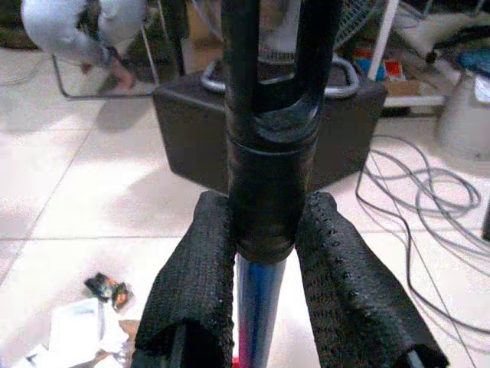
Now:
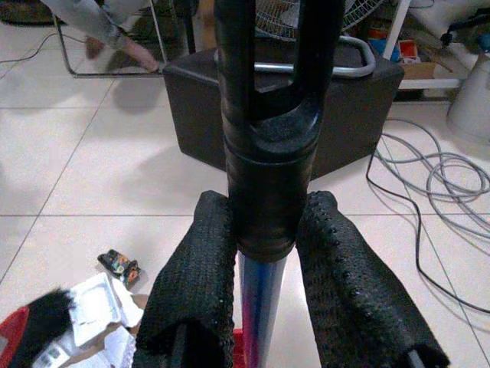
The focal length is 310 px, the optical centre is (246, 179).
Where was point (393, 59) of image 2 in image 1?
[378, 77]
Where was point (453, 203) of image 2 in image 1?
[443, 219]
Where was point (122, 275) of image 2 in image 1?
[109, 299]
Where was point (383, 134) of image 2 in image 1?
[371, 151]
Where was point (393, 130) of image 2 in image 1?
[381, 147]
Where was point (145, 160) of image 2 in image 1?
[135, 181]
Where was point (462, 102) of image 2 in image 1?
[447, 118]
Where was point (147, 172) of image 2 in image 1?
[137, 192]
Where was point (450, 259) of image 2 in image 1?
[441, 276]
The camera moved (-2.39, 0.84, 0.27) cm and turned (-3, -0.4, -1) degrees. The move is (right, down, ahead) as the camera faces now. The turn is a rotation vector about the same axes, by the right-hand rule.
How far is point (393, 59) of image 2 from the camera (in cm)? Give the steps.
In image 1: (378, 77)
Lens distortion: small
Without the rotation = (378, 77) rotated by (3, 0.4, 1) degrees = (385, 61)
Parallax in x = 385 - 393 = -8 px, too small to triangulate
Estimated depth ≈ 112.8 cm
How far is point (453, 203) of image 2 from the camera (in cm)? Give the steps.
In image 1: (443, 219)
Lens distortion: small
Without the rotation = (443, 219) rotated by (3, 0.4, 1) degrees = (444, 206)
Parallax in x = 444 - 453 = -9 px, too small to triangulate
Estimated depth ≈ 87.8 cm
